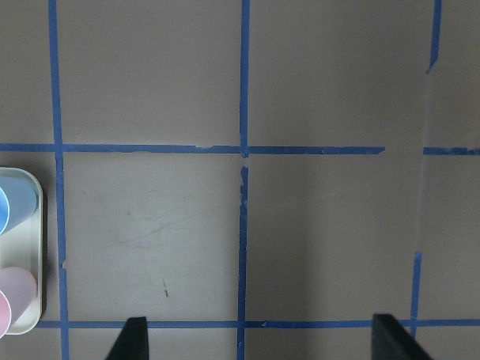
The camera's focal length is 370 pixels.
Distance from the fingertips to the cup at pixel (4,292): 36.8 centimeters.
